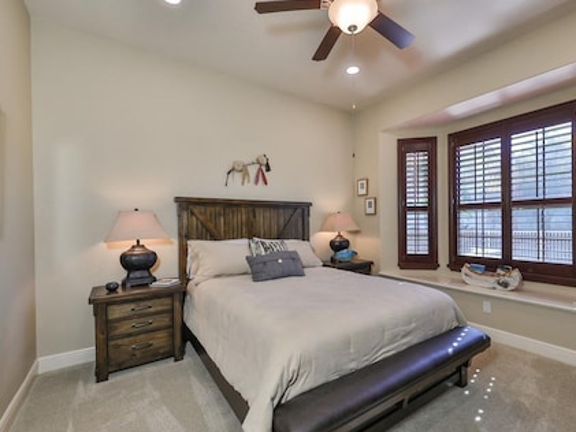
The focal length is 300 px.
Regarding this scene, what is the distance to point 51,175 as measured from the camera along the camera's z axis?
272cm

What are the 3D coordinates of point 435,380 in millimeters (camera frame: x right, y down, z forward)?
(958, 1049, 1879)

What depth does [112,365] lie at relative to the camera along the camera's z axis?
252 centimetres

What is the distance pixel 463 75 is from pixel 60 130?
158 inches

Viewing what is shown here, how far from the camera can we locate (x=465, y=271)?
3.45 metres

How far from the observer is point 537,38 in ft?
7.95

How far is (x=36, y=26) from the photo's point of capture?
264 centimetres

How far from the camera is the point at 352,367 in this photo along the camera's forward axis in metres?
1.64

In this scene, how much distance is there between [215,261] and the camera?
9.57ft

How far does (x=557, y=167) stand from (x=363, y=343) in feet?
9.66

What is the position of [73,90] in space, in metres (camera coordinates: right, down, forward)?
(-1.93, -1.15, 2.77)

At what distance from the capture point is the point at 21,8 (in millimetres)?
2378

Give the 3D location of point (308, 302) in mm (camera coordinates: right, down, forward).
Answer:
(151, 577, 2009)

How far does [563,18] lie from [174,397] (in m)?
4.29

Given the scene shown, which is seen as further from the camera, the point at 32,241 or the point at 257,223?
the point at 257,223

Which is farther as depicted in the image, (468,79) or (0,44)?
(468,79)

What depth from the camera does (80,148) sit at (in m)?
2.80

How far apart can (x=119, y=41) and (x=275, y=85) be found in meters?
1.70

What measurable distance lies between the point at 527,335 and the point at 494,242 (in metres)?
1.10

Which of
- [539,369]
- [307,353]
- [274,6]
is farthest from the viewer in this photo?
[539,369]

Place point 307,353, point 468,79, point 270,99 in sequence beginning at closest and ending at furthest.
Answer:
point 307,353 → point 468,79 → point 270,99

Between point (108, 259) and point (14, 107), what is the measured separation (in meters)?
1.42

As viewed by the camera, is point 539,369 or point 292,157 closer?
point 539,369
